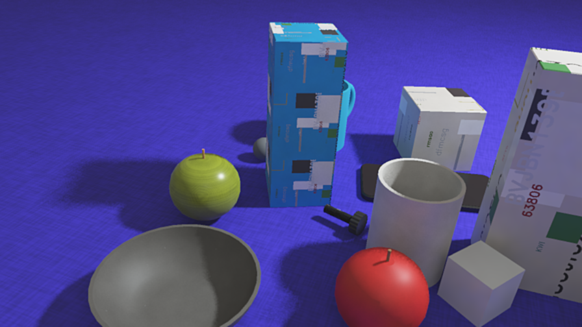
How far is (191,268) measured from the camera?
399 millimetres

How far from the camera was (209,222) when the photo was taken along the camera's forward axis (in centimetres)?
46.8

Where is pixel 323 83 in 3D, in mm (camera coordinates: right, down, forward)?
(31, -76, 430)

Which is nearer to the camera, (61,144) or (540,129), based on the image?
(540,129)

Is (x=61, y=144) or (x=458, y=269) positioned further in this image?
(x=61, y=144)

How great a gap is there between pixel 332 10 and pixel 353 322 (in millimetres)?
1282

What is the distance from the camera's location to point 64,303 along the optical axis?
1.206 ft

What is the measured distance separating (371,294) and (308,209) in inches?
7.40

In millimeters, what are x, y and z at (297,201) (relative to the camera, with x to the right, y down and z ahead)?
(7, 42, 496)

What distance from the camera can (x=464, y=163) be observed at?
0.580m

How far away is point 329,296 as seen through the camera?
0.387 meters

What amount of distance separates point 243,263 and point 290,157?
0.426 ft

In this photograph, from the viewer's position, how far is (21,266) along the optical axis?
40.1 centimetres

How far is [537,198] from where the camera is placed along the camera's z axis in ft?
1.185

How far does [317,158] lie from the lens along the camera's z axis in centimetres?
47.2

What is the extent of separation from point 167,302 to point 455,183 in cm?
26.3

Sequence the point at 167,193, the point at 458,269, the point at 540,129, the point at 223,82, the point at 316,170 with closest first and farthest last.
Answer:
the point at 540,129 → the point at 458,269 → the point at 316,170 → the point at 167,193 → the point at 223,82
